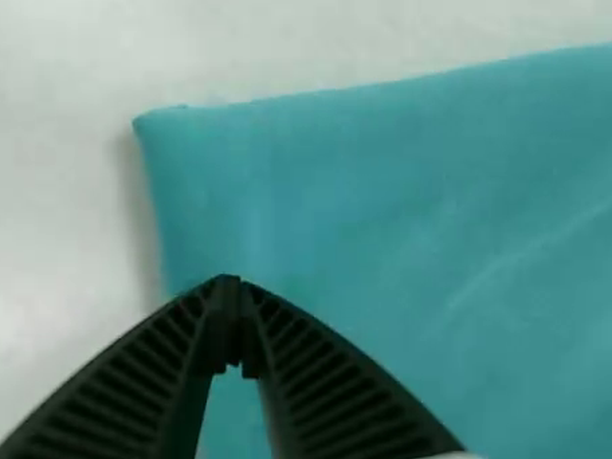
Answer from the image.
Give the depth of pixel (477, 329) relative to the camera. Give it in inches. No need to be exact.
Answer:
6
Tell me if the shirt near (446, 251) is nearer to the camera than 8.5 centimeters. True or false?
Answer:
false
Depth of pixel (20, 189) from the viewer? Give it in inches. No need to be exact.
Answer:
6
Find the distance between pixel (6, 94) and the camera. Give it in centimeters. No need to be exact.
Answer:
15
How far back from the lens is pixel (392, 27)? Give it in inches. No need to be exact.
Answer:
6
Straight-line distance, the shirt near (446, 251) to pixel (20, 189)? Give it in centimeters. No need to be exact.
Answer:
11
